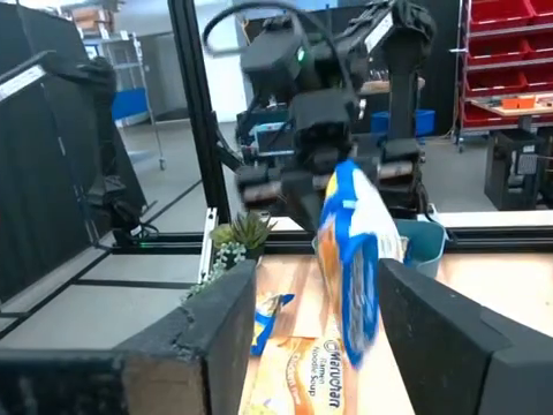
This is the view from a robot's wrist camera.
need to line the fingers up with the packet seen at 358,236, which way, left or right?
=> right
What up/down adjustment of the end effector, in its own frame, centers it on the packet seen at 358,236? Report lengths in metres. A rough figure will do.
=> down by 0.05
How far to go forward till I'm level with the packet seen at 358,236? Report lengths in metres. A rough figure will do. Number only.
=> 0.13
